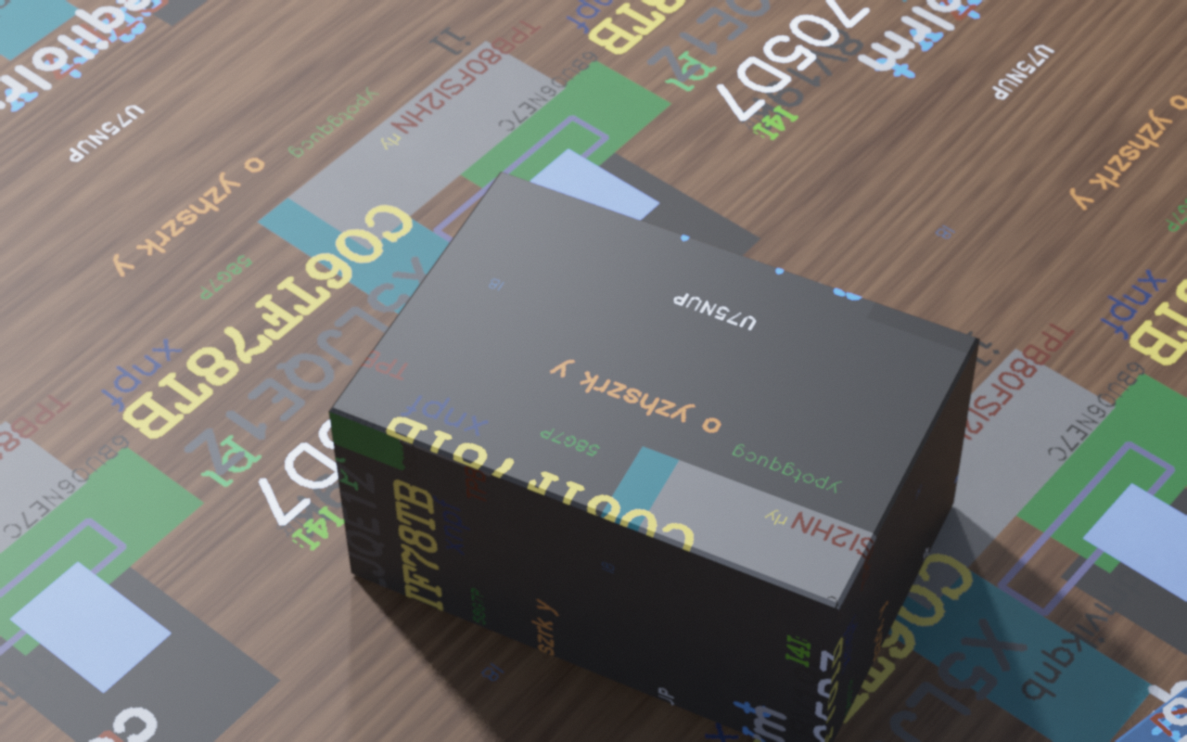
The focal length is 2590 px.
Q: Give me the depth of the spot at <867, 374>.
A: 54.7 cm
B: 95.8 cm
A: A
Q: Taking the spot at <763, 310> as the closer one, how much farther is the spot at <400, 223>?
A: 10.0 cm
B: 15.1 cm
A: A
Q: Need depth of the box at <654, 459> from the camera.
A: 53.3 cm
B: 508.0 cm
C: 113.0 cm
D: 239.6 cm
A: A
